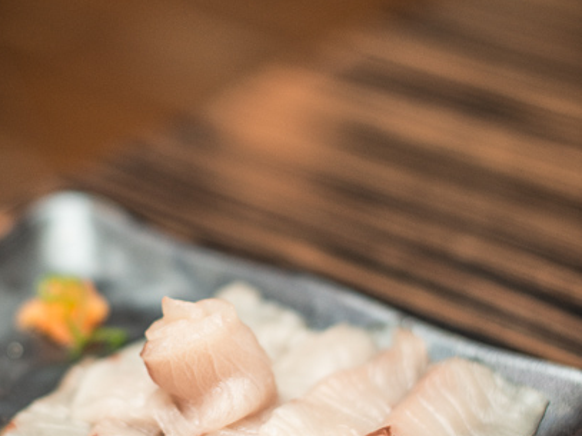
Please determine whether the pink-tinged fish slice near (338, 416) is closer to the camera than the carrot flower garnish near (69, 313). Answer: yes
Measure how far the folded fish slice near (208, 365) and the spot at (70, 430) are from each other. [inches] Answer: 1.9in
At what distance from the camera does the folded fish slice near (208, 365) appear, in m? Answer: 0.447m
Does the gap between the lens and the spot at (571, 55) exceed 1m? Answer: no
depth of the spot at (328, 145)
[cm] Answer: 64.2cm
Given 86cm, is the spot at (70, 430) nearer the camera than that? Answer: yes
